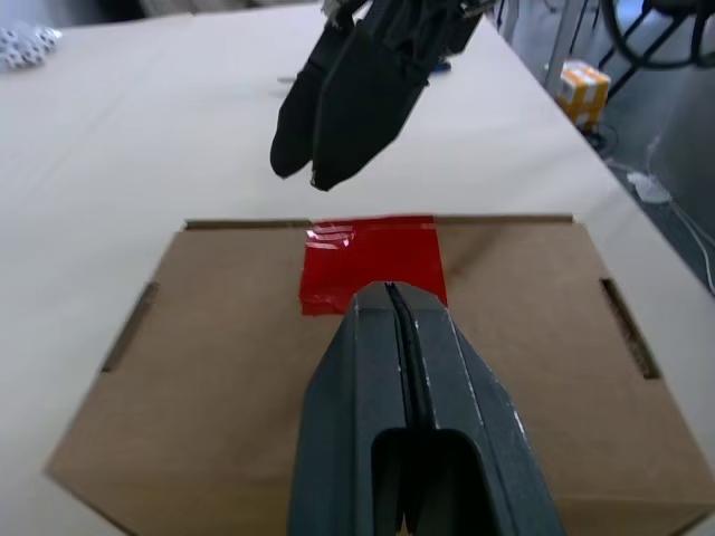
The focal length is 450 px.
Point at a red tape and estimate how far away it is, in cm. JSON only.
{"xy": [351, 254], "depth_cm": 13.7}
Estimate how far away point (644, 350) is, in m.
0.109
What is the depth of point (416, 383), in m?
0.062
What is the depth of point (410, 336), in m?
0.069
